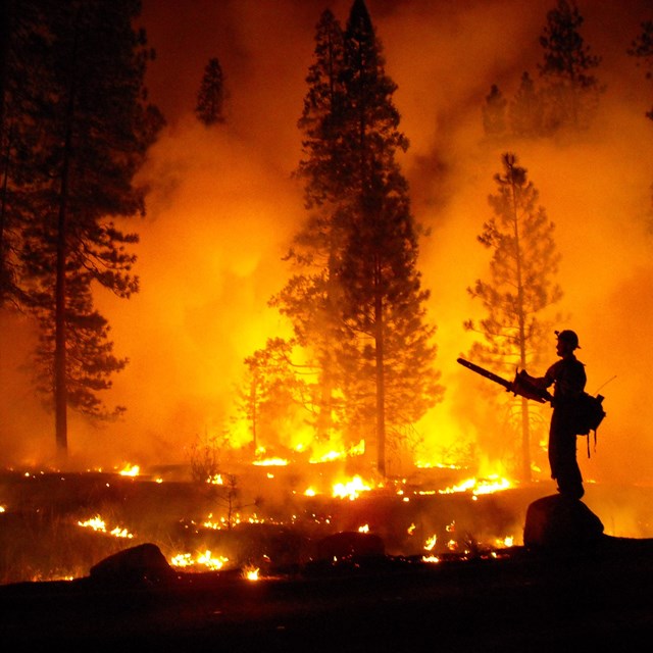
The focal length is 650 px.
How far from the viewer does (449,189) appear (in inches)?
1150

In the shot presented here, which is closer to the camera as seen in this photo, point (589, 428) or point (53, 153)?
point (589, 428)

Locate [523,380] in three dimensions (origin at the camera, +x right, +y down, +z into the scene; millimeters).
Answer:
(2158, 586, 7070)

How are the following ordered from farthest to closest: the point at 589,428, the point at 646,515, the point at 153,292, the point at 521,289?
the point at 153,292
the point at 521,289
the point at 646,515
the point at 589,428

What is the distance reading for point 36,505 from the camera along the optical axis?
39.7ft

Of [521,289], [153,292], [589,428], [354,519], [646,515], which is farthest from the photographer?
[153,292]

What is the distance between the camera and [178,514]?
12055 millimetres

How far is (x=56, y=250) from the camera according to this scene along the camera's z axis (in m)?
17.7

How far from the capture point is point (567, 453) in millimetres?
7230

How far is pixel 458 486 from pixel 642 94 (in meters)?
24.2

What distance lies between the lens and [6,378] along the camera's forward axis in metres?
22.5

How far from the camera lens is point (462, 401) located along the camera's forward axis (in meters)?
23.4

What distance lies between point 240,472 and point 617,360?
1390 cm

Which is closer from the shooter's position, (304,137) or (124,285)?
(124,285)

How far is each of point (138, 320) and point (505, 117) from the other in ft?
68.2

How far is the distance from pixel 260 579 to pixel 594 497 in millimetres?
13015

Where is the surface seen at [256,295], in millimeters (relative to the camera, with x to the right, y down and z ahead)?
(-2867, -1277, 26531)

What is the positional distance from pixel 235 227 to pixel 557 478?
21.8m

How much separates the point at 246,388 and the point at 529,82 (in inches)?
895

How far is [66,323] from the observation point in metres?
19.9

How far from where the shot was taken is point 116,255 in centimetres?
1847

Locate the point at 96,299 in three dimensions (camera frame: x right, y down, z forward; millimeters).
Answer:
(-8633, -1015, 24266)

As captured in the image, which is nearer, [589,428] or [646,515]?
[589,428]
